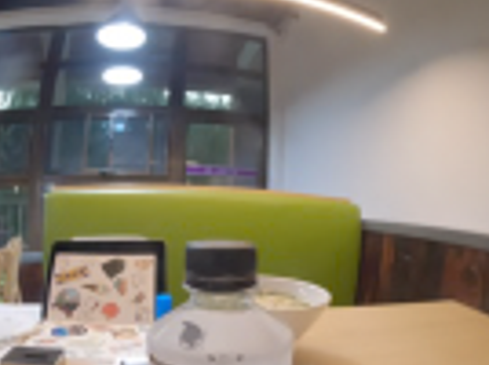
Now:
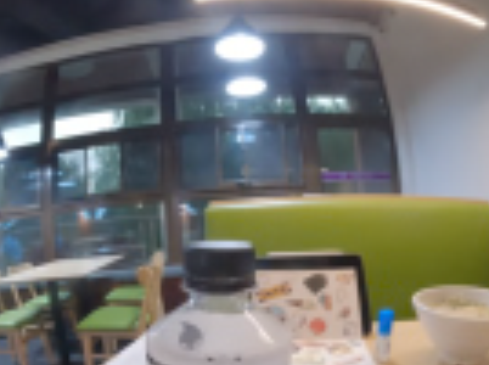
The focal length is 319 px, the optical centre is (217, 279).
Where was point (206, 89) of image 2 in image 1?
[88, 76]
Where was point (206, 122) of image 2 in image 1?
[81, 108]
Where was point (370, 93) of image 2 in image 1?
[254, 92]
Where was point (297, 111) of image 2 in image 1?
[170, 103]
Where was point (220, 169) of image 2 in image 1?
[86, 156]
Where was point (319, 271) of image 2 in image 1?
[118, 256]
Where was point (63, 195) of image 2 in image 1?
out of view
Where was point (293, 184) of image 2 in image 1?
[156, 175]
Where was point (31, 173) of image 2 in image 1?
out of view
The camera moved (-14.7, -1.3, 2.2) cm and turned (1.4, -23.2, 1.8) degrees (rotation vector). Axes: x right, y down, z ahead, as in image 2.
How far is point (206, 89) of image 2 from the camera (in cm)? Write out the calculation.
Match in image 1: (88, 76)
Lens distortion: too large to triangulate
Depth by eye ~ 280.0 cm
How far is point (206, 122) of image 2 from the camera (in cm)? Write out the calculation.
Match in image 1: (81, 108)
Lens distortion: too large to triangulate
Depth by eye ~ 287.3 cm
